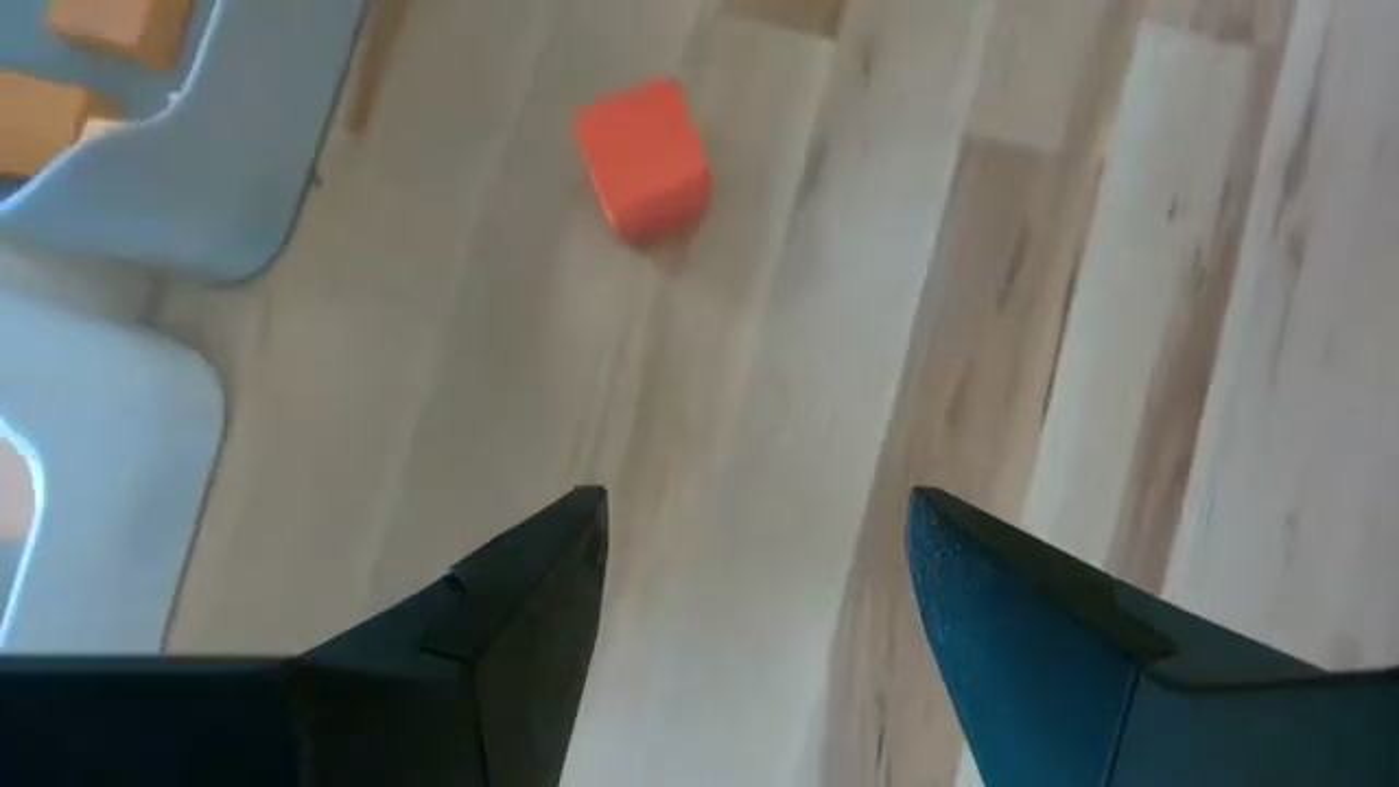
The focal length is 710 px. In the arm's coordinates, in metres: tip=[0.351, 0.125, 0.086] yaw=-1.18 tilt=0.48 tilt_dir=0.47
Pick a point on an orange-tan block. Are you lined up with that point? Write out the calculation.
Orange-tan block: pixel (46, 108)
Spot straight below the gripper: (754, 507)
Error right in the image: about -0.204 m
Error up in the image: about 0.116 m
Image right, in the arm's axes = (cos(yaw), sin(yaw)) = (cos(-1.18), sin(-1.18)) = (0.381, -0.925)
Image up, in the arm's axes = (-sin(yaw), cos(yaw)) = (0.925, 0.381)
Move = error right * image right + error up * image up = -0.204 * (0.381, -0.925) + 0.116 * (0.925, 0.381) = (0.030, 0.233) m
New position = tip + move = (0.351, 0.125) + (0.030, 0.233) = (0.381, 0.358) m
Distance to move = sqrt(0.030^2 + 0.233^2) = 0.235 m
Lined up (within 0.02 m)? 0.235 >= 0.02, so no
